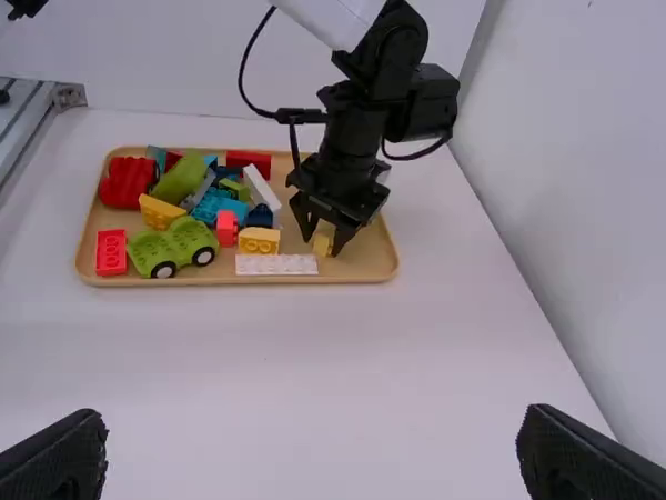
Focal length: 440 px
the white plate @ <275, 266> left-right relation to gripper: left
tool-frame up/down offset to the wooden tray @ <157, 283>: 14.6cm down
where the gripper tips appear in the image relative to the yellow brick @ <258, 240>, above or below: below
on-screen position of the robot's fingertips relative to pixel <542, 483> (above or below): above
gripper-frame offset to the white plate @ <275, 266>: 4.5cm to the left; 14.4cm down; 39.2cm forward
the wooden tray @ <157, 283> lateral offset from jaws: 17.1cm to the left
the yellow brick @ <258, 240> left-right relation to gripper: left
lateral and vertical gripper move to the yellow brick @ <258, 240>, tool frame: 6.7cm to the left; 12.0cm down
